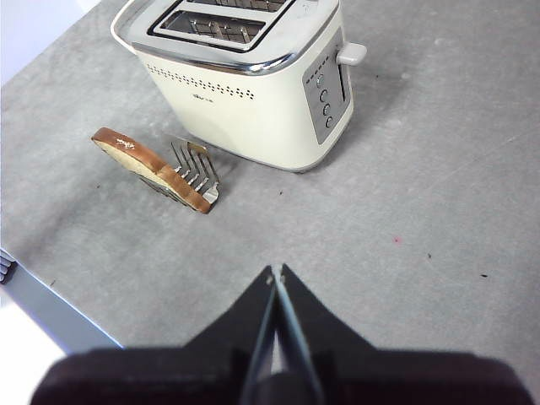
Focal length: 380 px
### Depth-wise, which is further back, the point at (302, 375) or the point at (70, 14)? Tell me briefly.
That would be the point at (70, 14).

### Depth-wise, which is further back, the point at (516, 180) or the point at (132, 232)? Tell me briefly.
That would be the point at (132, 232).

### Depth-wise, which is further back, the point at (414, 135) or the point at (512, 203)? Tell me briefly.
That would be the point at (414, 135).

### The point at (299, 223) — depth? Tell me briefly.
It's roughly 466mm from the lens.

